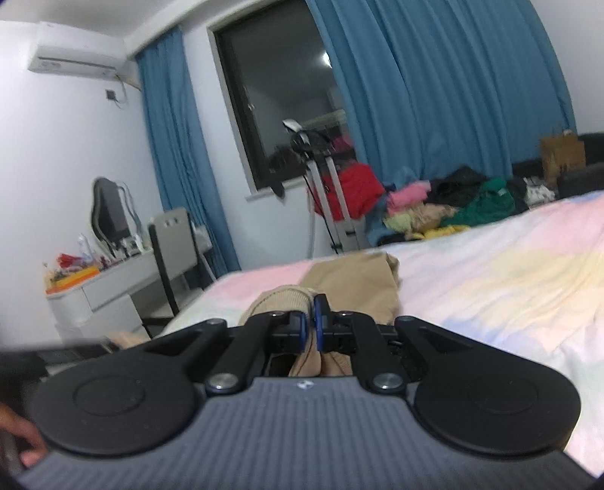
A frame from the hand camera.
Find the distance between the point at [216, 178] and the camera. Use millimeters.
Depth: 1953 millimeters.
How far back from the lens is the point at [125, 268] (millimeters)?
Roughly 1166 millimeters from the viewpoint.
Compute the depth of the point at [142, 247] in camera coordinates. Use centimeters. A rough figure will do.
Estimated at 155 centimeters.
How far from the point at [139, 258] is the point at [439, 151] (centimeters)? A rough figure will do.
Roughly 176 centimeters.
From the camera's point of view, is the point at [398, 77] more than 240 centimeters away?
No
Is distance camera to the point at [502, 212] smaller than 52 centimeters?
No
